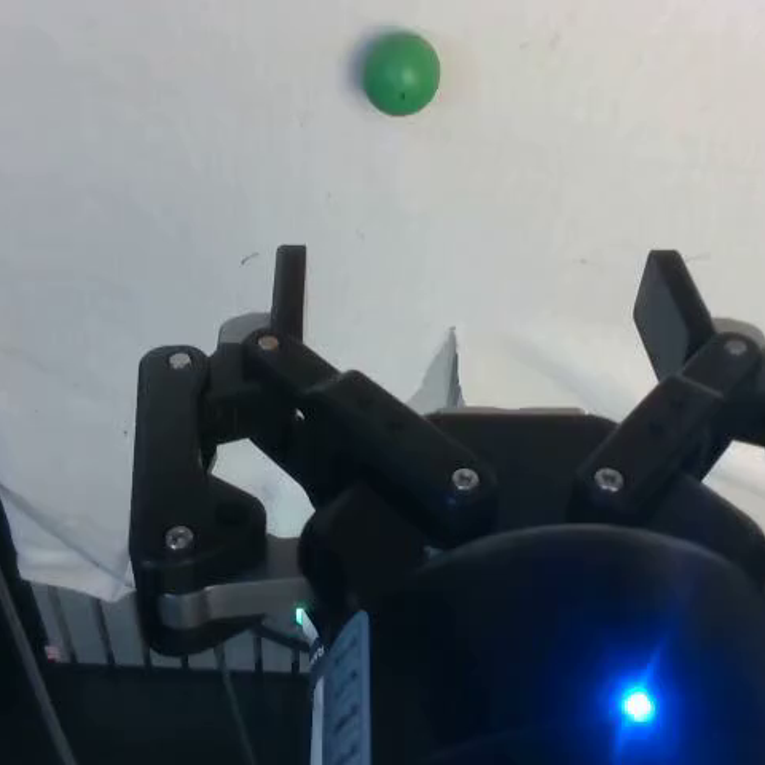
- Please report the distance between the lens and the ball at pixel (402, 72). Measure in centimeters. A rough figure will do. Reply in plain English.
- The distance between the lens and the ball at pixel (402, 72) is 52 centimeters.
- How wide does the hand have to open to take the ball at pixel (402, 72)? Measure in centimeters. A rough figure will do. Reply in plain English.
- For the ball at pixel (402, 72), the width is 4 centimeters.
